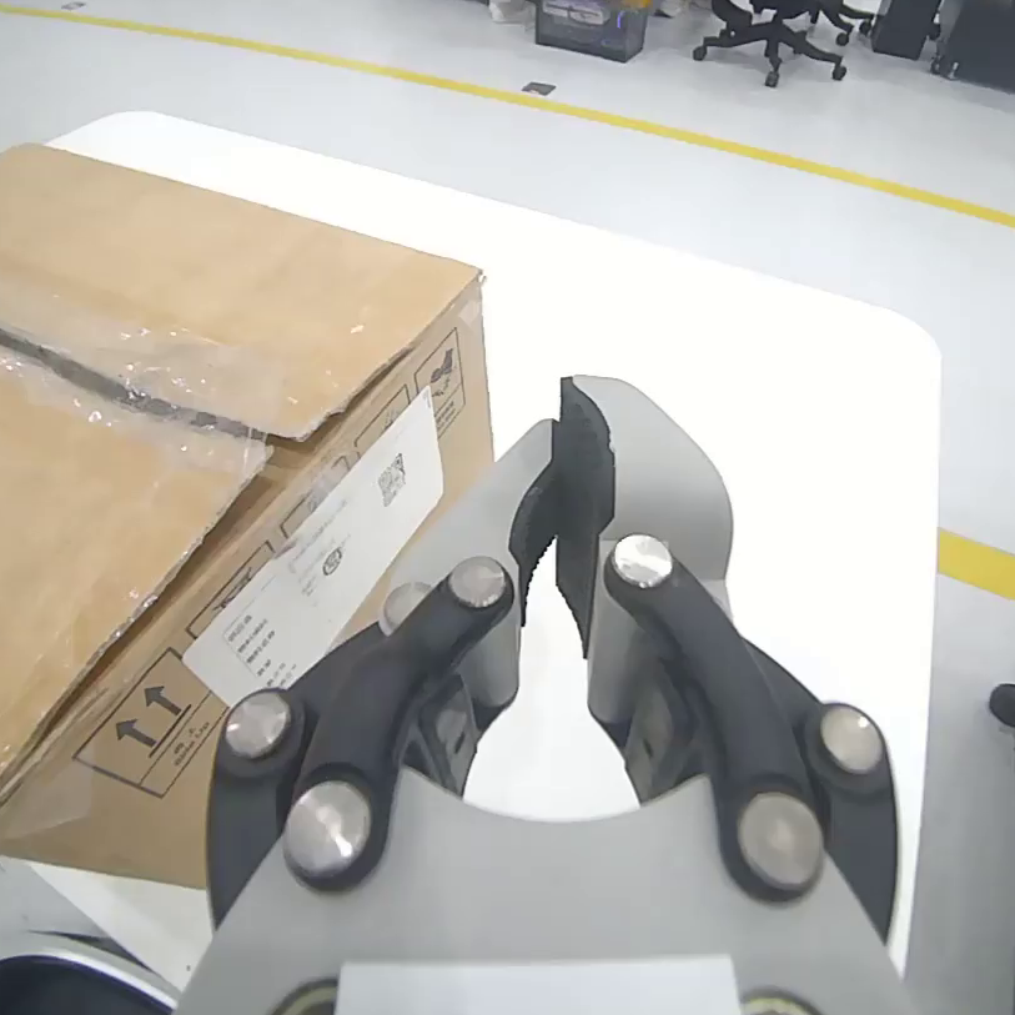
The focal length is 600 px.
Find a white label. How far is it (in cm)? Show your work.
Pixel: (330, 548)
Edges: (216, 695), (439, 451)
Span in the image = sqrt((439 - 216)**2 + (695 - 451)**2) = 331 px
True span ~ 12.6 cm
Distance = focal length * true span / span in the image = 600 * 12.6 / 331 = 22.8 cm
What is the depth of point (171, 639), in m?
0.17
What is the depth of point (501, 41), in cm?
271.6
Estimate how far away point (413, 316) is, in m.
0.24
